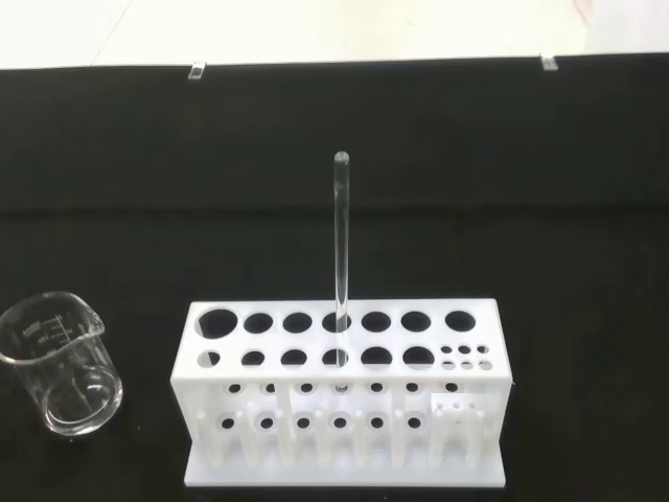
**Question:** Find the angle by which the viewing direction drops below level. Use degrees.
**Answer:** 43

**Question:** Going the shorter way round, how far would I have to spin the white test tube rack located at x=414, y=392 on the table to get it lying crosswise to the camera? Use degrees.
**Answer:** 2

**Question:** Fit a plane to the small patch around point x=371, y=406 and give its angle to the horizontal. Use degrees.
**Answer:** 0

